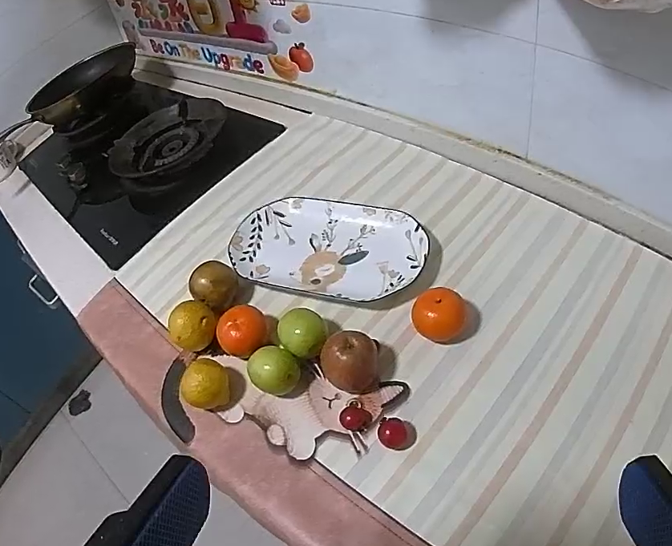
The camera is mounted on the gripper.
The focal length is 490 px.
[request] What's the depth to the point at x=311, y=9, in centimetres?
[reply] 74.8 centimetres
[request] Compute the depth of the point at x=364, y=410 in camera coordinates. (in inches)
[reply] 20.4 inches
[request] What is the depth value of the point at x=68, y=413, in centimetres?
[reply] 156.1 centimetres
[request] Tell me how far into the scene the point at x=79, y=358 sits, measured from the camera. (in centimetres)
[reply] 158.6 centimetres
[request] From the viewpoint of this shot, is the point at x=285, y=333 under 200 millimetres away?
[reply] nope
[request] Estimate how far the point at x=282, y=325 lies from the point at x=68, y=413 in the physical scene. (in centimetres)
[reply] 141.8 centimetres
